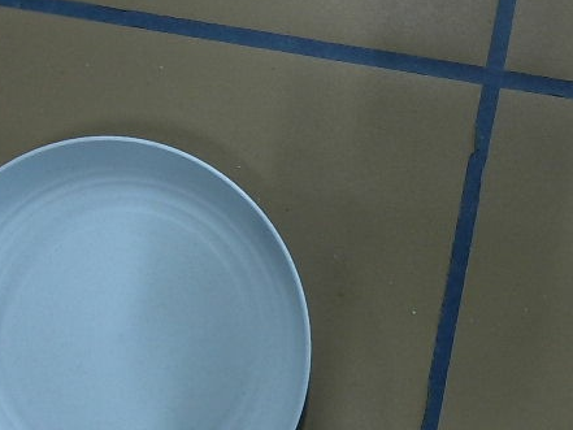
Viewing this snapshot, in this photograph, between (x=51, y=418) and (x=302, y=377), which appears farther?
(x=51, y=418)

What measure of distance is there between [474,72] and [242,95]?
0.446ft

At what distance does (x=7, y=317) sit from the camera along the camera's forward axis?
0.364m

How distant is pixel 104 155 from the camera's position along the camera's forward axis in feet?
1.142

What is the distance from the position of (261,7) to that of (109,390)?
0.241 meters

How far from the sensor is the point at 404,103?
1.129 feet

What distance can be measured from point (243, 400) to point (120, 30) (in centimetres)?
23.1

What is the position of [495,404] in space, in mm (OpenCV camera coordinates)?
(118, 107, 329)

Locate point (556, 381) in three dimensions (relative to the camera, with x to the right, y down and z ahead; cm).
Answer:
(15.1, 9.3, 32.5)

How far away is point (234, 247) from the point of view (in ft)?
1.130

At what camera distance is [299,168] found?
0.352 metres

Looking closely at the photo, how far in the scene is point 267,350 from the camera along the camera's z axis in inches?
13.39

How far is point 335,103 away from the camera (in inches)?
13.78

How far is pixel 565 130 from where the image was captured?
33.0 cm

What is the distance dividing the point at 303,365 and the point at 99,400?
0.124 m

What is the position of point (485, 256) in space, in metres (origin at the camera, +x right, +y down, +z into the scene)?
(0.113, 0.024, 0.334)

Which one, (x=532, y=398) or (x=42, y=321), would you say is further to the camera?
(x=42, y=321)

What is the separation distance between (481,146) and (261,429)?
202 millimetres

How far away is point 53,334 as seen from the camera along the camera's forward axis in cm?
36.2

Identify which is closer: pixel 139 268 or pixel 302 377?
pixel 302 377

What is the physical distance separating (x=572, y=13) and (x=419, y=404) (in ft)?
0.787
